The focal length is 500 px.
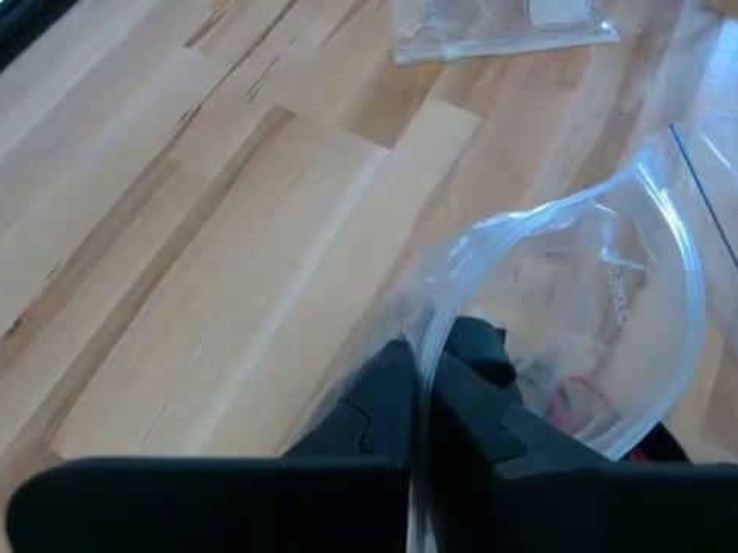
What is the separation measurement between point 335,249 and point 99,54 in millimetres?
232

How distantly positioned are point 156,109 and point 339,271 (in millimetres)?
172

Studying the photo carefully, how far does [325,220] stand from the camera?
0.985 feet

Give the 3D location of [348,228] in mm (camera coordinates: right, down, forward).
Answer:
(-13, -29, 299)

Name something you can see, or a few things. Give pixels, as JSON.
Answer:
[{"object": "clear bag", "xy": [595, 307]}]

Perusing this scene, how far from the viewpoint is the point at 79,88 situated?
0.335 m

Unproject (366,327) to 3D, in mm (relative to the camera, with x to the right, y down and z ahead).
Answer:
(-2, 28, 274)

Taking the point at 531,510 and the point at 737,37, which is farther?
the point at 737,37

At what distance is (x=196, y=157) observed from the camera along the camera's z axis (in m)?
0.316

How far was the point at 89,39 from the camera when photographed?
13.92 inches

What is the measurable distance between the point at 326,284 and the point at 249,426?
0.087m

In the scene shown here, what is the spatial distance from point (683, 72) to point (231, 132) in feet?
1.044

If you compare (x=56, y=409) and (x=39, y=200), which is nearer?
(x=56, y=409)

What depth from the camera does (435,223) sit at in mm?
302

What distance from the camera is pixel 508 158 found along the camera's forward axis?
323mm

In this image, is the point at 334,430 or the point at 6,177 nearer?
the point at 334,430

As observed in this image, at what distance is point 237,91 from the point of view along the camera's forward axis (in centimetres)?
33.9

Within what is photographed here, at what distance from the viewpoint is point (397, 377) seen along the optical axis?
0.085 meters
